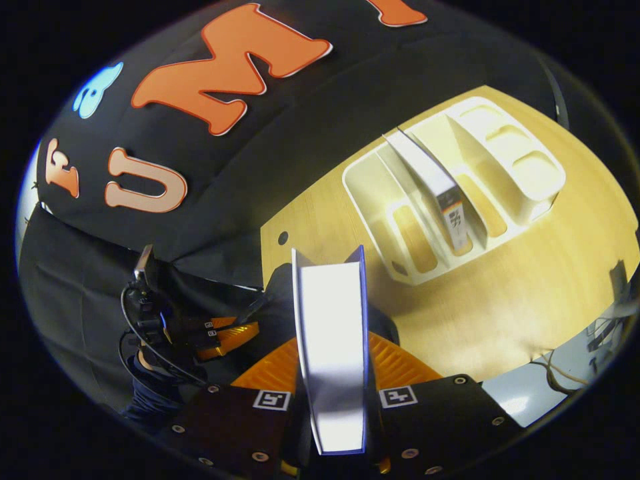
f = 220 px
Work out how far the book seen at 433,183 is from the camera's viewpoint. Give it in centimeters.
~21.2 centimeters.
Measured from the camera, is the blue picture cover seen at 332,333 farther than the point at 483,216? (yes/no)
No.
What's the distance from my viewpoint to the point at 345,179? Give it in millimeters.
~380 millimeters.
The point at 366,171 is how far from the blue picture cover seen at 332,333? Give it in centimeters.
~36.2 centimeters.
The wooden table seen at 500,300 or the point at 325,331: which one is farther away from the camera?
The wooden table seen at 500,300.
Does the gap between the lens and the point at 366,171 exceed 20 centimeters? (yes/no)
Yes.
